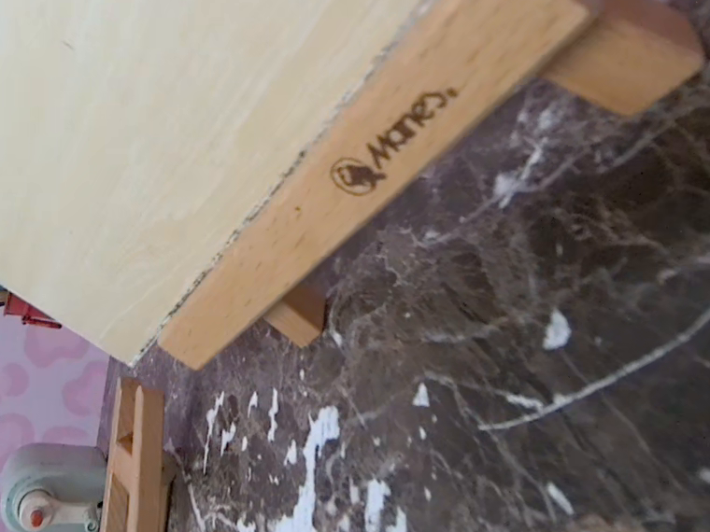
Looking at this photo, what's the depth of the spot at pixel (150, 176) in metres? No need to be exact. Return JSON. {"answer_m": 0.19}
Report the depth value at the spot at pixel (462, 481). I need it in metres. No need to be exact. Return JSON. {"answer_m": 0.18}
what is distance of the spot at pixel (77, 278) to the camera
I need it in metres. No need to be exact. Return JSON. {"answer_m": 0.25}
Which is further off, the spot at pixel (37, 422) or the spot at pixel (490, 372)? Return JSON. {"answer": "spot at pixel (37, 422)"}
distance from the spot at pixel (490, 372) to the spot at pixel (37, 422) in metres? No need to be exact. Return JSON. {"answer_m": 0.66}
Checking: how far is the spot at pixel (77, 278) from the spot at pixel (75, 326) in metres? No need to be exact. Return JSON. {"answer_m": 0.04}
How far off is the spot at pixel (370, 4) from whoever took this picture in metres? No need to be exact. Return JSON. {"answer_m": 0.13}
